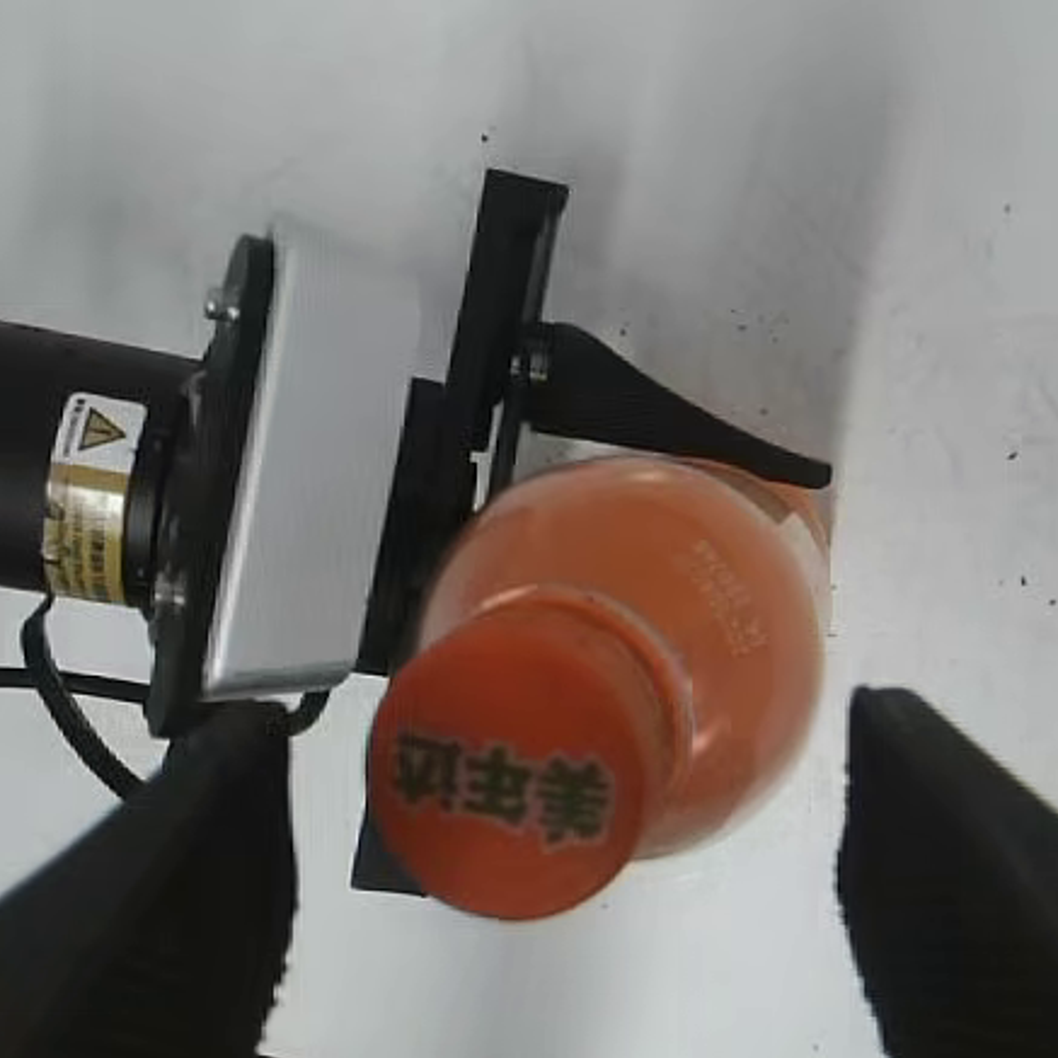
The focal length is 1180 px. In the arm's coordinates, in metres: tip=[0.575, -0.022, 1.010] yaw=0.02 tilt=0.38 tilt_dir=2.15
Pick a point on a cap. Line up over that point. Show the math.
Cap: at (519, 768)
Where the gripper would land: (570, 786)
Gap right in the image ~ -0.003 m
Gap up in the image ~ 0.004 m
Image right, in the arm's axes = (cos(yaw), sin(yaw)) = (cos(0.02), sin(0.02)) = (1.000, 0.020)
Image up, in the arm's axes = (-sin(yaw), cos(yaw)) = (-0.020, 1.000)
Move = gap right * image right + gap up * image up = -0.003 * (1.000, 0.020) + 0.004 * (-0.020, 1.000) = (-0.003, 0.004) m
Goal = tip + move = (0.575, -0.022) + (-0.003, 0.004) = (0.572, -0.018) m
Length of the move = sqrt((-0.003)**2 + 0.004**2) = 0.005 m
Lined up to begin with (within 0.02 m)? 0.005 < 0.02, so yes
